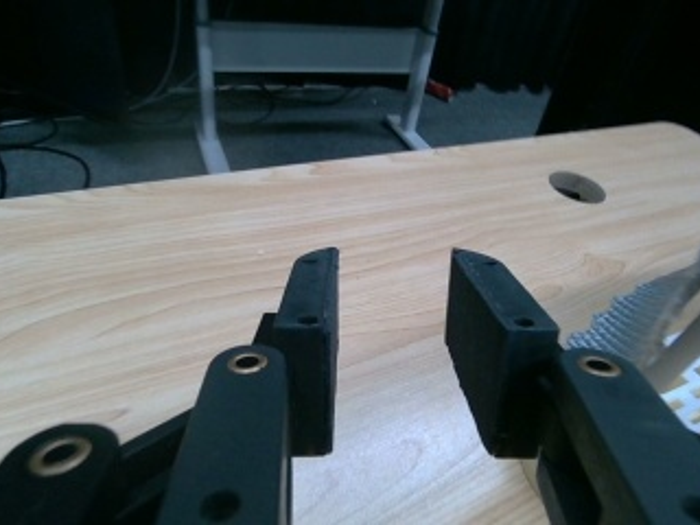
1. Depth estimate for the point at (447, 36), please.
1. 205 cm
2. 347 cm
1. 205 cm
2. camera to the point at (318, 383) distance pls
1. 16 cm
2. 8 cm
2. 8 cm
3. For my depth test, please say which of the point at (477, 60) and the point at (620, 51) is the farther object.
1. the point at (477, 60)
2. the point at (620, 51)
1. the point at (477, 60)
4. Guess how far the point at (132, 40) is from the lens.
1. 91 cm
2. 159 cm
2. 159 cm
